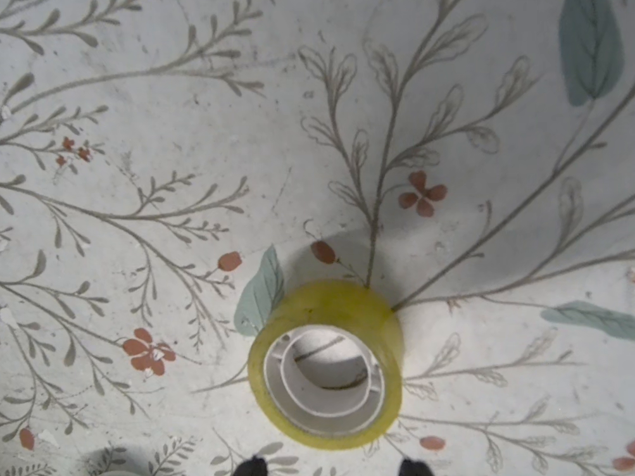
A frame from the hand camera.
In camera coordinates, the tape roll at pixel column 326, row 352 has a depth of 14.0 cm.
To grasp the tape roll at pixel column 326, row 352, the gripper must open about 4.3 cm.
